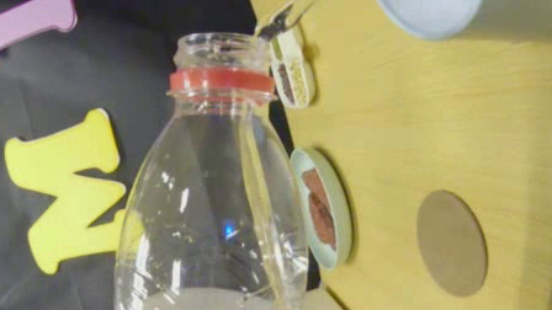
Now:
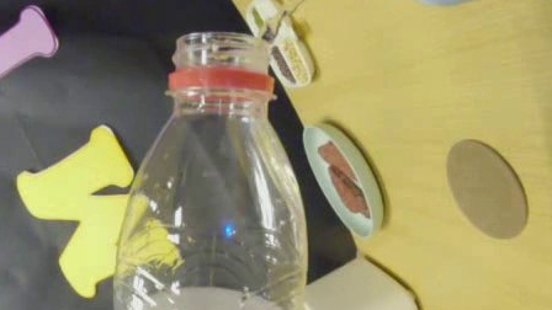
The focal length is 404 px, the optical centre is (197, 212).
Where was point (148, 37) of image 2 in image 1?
[163, 32]
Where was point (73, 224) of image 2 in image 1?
[50, 198]
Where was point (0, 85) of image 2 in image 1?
[12, 50]
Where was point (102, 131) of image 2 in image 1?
[98, 113]
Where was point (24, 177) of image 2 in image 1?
[13, 143]
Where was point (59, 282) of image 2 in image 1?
[24, 252]
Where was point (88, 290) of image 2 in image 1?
[50, 267]
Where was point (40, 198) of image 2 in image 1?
[23, 167]
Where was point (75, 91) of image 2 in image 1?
[82, 70]
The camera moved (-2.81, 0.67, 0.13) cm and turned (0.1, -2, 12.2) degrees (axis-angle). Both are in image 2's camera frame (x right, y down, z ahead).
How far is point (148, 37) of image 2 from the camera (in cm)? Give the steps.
Same point in image 1: (163, 32)
Lens distortion: too large to triangulate
Estimated depth ≈ 80.4 cm
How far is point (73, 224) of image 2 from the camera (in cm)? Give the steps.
Same point in image 1: (50, 198)
Lens distortion: too large to triangulate
Estimated depth ≈ 92.6 cm
